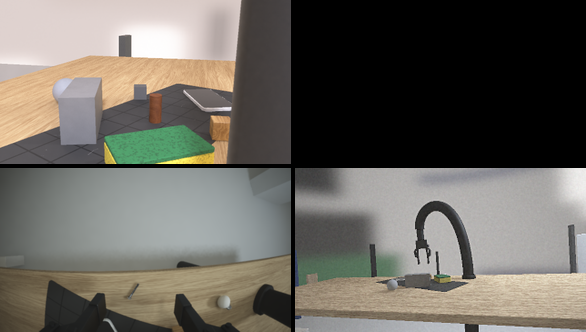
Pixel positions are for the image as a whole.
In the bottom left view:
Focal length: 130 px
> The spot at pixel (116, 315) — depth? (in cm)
21
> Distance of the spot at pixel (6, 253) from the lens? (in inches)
34
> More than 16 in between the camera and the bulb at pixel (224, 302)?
no
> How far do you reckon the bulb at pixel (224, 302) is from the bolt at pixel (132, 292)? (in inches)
7
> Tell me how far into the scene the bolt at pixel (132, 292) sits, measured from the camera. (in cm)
21
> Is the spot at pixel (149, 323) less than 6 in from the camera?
no
